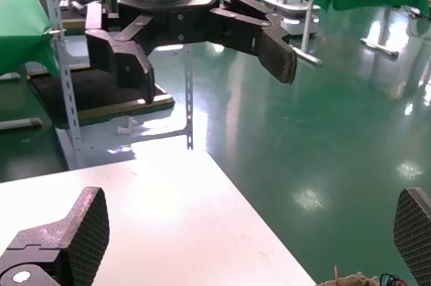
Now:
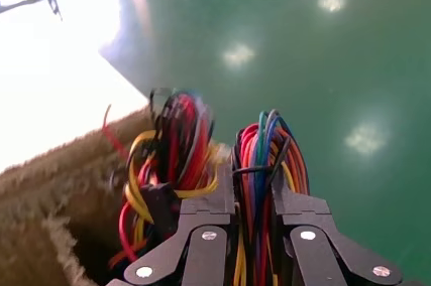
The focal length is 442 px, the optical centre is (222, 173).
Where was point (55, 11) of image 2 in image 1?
[189, 144]
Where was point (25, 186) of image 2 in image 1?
out of view
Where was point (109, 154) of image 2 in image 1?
out of view
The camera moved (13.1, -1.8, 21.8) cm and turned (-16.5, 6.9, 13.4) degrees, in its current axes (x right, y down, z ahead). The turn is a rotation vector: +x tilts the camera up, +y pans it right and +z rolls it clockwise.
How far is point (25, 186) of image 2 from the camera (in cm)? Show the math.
Same point in image 1: out of view, so can't triangulate
Depth by eye ≈ 22.4 cm
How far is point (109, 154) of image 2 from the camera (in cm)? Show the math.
Same point in image 1: out of view, so can't triangulate
Depth by eye ≈ 24.1 cm
